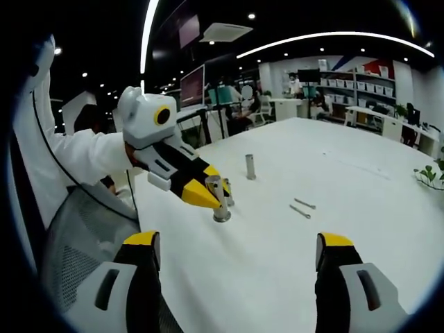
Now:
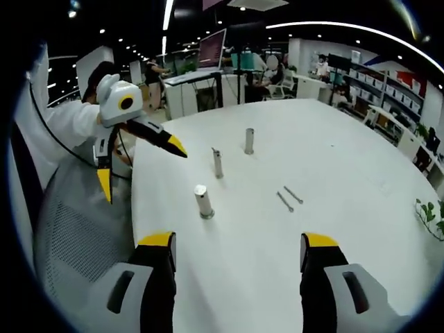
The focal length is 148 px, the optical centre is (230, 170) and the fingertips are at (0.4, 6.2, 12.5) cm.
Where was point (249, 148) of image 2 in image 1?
[251, 174]
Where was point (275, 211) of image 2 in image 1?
[292, 222]
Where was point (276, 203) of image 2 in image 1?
[291, 214]
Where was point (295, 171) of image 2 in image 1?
[298, 183]
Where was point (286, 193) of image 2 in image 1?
[298, 204]
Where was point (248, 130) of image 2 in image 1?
[247, 156]
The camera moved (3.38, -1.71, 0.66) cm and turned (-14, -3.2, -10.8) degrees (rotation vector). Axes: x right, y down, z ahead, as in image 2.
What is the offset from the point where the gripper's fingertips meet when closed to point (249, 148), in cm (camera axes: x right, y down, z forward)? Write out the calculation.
In image 1: (251, 174)
Lens distortion: small
Without the rotation = (251, 174) rotated by (14, 3.2, 10.8) degrees = (262, 142)
Shift in x = 262 - 249 = 13 px
Pixels from centre = 262 - 230 = 32 px
Depth = (focal length * move right - pixels from centre * move ahead) / shift = (148 * 3.38 - 32 * 0.66) / 13 = (500.24 - 21.12) / 13 = 479.12 / 13 = 36.9 cm
Right of the camera = (x - centre x) * depth / focal length = (249 - 230) * 36.9 / 148 = 4.7 cm
Down from the camera = (y - centre y) * depth / focal length = (148 - 170) * 36.9 / 148 = -5.5 cm
From the fingertips = (right, down, depth) - fingertips = (4.7, -5.5, 36.9) - (0.4, 6.2, 12.5) = (4.3, -11.7, 24.4) cm
Is that point where the fingertips would close? no
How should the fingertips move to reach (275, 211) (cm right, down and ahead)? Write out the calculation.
In image 1: (292, 222)
Lens distortion: too large to triangulate
Estimated depth ~ 24.3 cm
Right of the camera ~ 7.9 cm
Down from the camera ~ 7.2 cm
From the fingertips = (right, down, depth) - fingertips = (7.9, 7.2, 24.3) - (0.4, 6.2, 12.5) = (7.5, 1.0, 11.8) cm
Is that point where the fingertips would close? no
